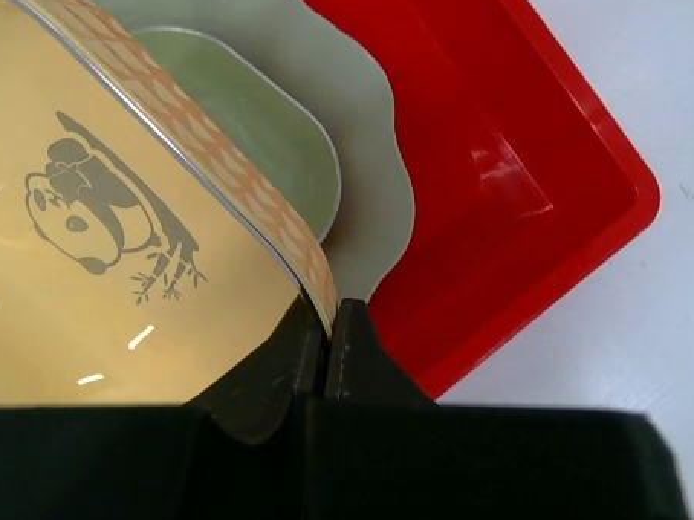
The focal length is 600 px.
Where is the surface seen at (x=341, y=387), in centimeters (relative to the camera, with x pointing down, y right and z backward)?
(1.9, -0.1, -8.9)

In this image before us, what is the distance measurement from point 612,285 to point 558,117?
124 mm

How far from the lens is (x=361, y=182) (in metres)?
0.30

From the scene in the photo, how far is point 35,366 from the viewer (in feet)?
0.57

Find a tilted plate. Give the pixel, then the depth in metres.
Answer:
(37, 221), 0.151 metres

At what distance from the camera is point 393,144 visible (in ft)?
0.95

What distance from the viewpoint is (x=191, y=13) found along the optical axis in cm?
29.0

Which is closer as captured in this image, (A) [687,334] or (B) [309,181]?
(B) [309,181]

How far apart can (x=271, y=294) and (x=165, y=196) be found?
3.4 centimetres

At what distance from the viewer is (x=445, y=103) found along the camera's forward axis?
0.36 m

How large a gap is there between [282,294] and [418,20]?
0.27 m

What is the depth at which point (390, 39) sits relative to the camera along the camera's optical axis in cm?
36.0

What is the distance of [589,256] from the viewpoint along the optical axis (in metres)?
0.29

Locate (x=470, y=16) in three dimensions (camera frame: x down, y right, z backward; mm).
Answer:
(-132, 67, -319)

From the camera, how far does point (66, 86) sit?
127mm

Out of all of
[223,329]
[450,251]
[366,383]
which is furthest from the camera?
[450,251]

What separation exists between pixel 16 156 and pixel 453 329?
0.22 meters

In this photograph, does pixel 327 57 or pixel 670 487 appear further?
pixel 327 57
